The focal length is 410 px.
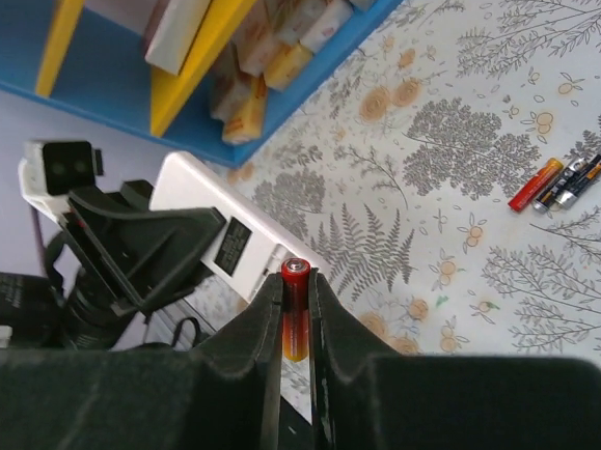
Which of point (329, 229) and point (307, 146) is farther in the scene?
point (307, 146)

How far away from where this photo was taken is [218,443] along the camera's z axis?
50 mm

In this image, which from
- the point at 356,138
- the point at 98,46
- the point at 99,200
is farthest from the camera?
the point at 98,46

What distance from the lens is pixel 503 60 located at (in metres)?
0.33

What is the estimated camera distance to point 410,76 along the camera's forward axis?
406 millimetres

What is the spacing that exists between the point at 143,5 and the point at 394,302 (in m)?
0.61

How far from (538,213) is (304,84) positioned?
33.6 cm

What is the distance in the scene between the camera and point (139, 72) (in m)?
0.58

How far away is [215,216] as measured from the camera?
0.25 metres

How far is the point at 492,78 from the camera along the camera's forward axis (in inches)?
13.28

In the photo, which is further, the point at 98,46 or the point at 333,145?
the point at 98,46

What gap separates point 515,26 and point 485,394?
1.255 ft

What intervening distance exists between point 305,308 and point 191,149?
0.48m

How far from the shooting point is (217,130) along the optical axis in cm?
62.0

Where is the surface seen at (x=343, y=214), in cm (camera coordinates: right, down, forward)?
(4.6, -1.2, 43.8)

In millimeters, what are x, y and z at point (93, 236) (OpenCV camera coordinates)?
(-140, 8, 275)

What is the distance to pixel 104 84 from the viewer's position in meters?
0.53

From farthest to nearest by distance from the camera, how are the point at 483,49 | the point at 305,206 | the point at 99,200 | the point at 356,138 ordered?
the point at 305,206, the point at 356,138, the point at 483,49, the point at 99,200

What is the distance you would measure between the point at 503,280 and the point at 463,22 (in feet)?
0.78

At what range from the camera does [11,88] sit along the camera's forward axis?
44.3 centimetres

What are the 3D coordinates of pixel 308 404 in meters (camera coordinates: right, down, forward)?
(0.009, 0.186, 0.417)

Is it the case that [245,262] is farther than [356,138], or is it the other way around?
[356,138]

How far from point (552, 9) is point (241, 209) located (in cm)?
28.5
